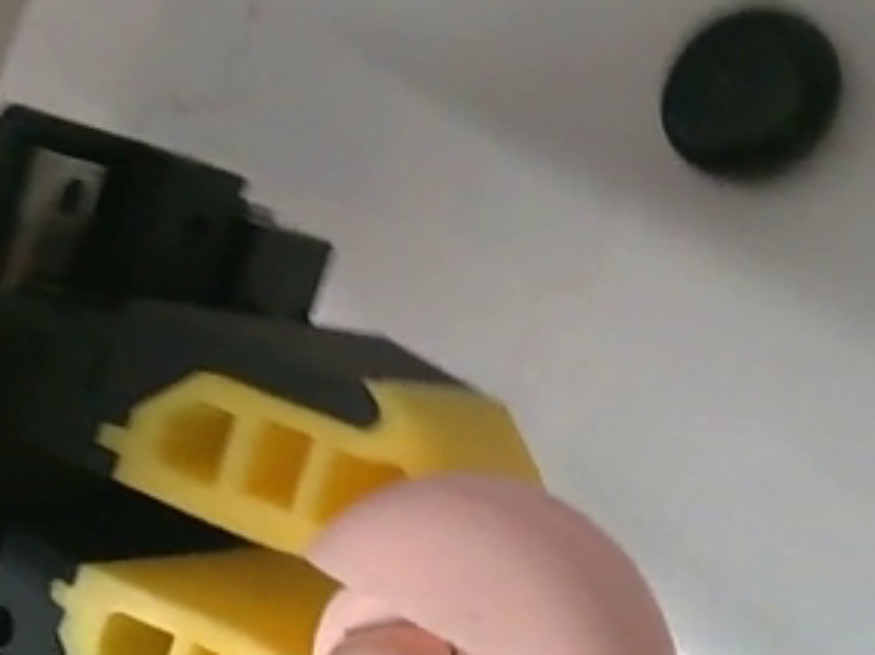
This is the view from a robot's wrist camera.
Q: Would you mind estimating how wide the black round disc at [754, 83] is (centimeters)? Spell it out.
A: five centimetres
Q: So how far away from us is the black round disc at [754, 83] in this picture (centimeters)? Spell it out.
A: thirty-two centimetres
